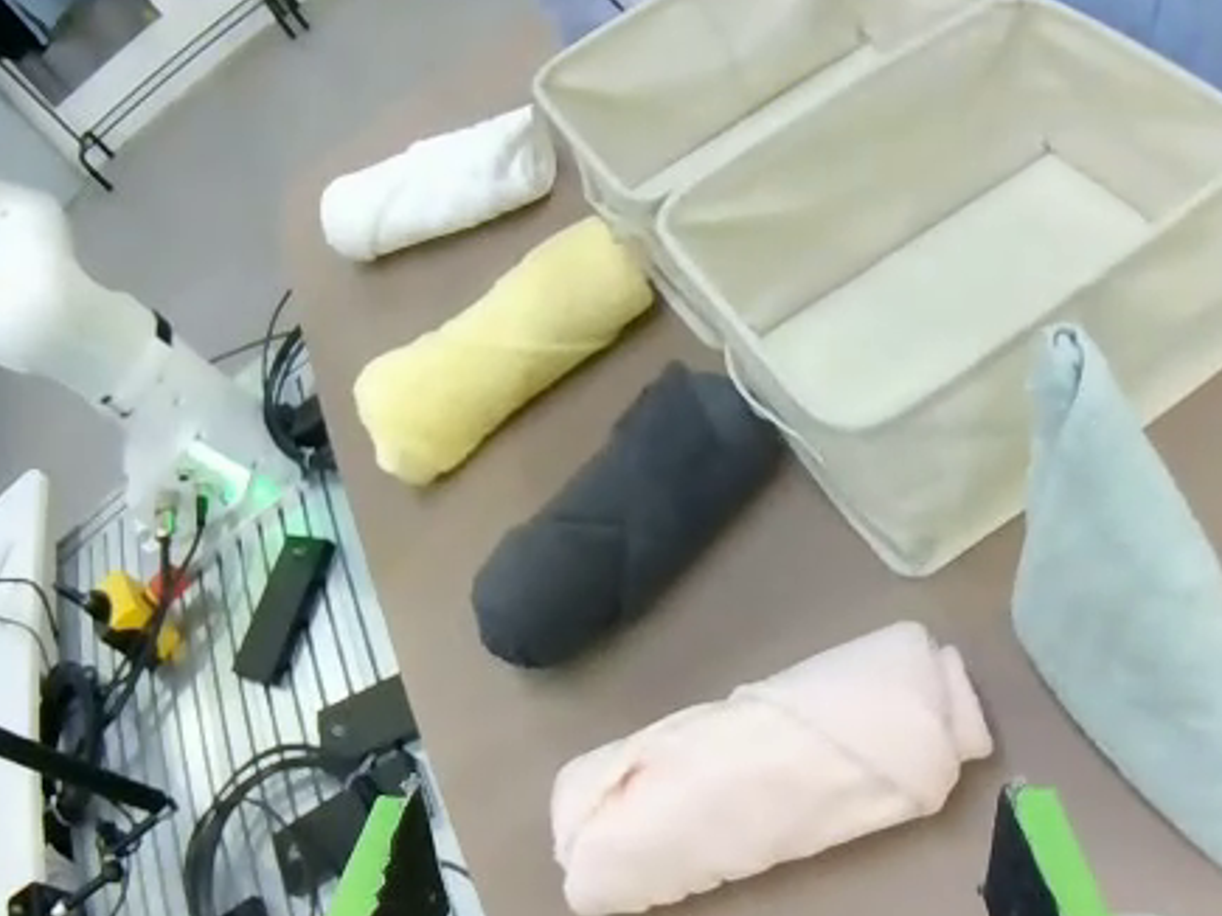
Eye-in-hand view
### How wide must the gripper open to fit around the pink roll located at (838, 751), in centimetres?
Somewhere near 8.3 centimetres.

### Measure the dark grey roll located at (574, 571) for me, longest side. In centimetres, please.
I'd say 20.0 centimetres.

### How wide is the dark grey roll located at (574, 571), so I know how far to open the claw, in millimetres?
Best guess: 83 millimetres.

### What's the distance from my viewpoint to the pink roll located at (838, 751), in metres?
Estimated at 0.444 metres.

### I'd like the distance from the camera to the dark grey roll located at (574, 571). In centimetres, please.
Somewhere near 55.9 centimetres.

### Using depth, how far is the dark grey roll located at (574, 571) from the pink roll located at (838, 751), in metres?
I get 0.190 metres.

